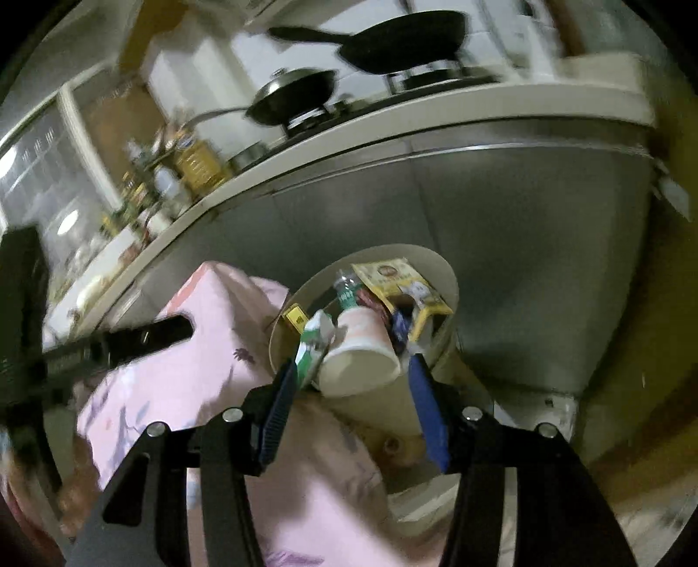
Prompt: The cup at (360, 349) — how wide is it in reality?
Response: 5.9 centimeters.

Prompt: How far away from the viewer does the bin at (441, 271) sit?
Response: 27.1 centimeters.

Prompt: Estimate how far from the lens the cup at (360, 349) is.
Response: 20.2 centimeters.

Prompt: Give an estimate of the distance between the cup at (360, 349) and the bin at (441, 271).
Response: 13.1 centimeters.

